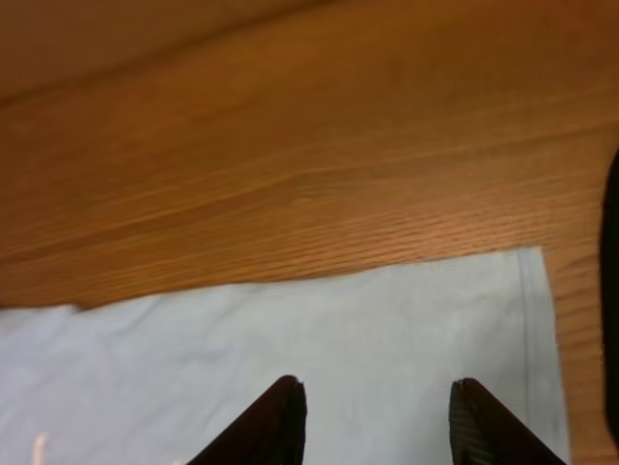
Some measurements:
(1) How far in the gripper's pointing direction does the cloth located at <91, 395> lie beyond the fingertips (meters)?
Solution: 0.194 meters
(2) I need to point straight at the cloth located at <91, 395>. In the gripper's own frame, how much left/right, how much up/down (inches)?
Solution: 8.9 inches left, 7.4 inches down
